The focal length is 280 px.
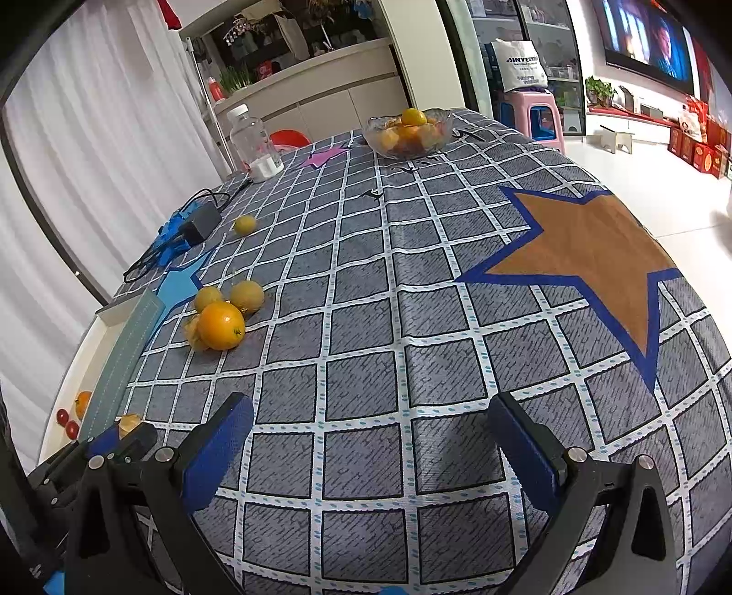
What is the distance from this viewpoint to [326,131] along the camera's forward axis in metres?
1.324

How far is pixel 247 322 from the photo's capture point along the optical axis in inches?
7.88

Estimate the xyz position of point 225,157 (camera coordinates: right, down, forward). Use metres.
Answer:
(-0.846, -0.917, 1.330)

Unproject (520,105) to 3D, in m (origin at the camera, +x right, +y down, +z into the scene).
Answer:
(0.828, -1.132, 1.067)

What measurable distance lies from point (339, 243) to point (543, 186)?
0.630 ft

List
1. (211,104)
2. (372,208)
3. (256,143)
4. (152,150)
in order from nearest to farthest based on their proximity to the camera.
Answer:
(372,208) → (256,143) → (152,150) → (211,104)

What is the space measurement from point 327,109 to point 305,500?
164.5cm

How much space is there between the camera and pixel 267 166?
45.8 centimetres

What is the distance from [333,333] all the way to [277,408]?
5.5cm

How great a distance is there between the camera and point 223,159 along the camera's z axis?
1332mm

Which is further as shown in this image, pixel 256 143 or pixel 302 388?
pixel 256 143

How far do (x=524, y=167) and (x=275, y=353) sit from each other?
0.918 ft

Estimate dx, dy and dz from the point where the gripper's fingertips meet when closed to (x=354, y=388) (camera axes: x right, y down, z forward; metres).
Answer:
(-0.008, 0.002, 0.010)

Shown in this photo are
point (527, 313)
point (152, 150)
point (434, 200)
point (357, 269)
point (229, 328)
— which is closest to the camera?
point (527, 313)

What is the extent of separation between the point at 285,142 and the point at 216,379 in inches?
53.62

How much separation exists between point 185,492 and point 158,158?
1.495m

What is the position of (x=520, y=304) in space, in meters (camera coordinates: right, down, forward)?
(0.084, -0.005, 0.140)

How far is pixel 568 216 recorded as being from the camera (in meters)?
0.167

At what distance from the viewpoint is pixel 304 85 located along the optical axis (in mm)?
1112

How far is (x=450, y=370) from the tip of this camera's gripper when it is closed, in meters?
0.039

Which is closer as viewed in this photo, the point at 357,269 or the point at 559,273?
the point at 559,273

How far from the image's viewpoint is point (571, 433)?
9.0 centimetres

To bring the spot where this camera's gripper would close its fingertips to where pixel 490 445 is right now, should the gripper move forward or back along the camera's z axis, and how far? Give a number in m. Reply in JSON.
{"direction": "back", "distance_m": 0.028}

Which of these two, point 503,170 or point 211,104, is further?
point 211,104

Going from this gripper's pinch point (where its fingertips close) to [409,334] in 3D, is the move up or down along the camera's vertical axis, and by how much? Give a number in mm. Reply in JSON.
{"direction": "up", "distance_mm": 25}

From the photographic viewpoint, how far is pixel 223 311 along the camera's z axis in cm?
17.4

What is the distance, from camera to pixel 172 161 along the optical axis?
3.299ft
